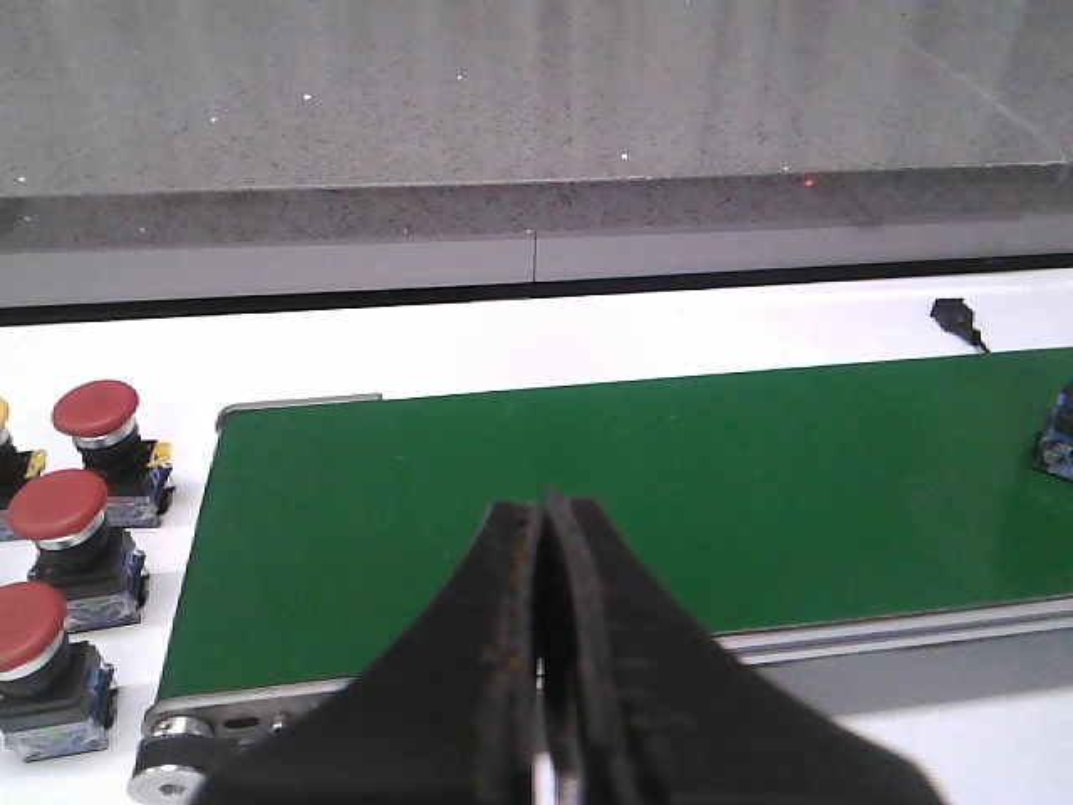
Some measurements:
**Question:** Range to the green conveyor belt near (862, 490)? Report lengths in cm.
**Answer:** 36.8

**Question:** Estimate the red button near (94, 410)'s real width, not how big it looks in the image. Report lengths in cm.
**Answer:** 3.6

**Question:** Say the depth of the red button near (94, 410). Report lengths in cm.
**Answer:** 39.3

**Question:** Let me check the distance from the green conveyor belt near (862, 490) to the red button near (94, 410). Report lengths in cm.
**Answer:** 35.7

